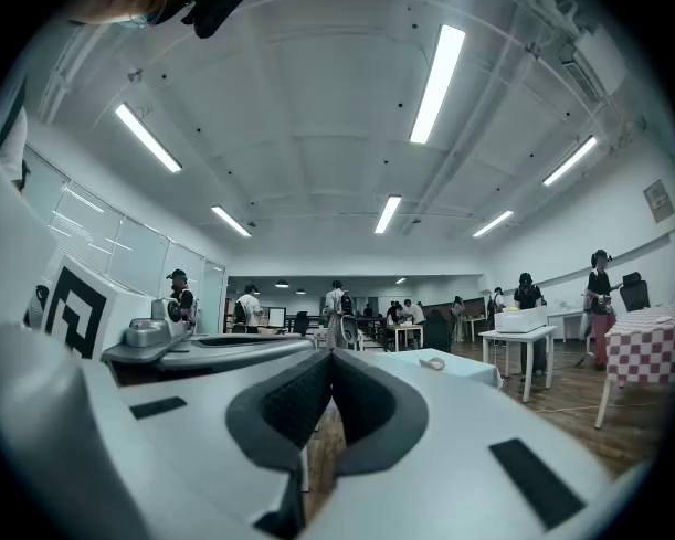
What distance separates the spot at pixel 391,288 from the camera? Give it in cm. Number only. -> 574.7
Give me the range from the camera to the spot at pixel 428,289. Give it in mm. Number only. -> 5724
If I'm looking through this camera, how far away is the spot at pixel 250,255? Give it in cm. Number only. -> 448.9
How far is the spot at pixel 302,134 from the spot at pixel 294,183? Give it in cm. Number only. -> 114.6
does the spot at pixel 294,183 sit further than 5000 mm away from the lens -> No.
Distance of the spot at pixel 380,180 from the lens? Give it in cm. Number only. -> 298.7
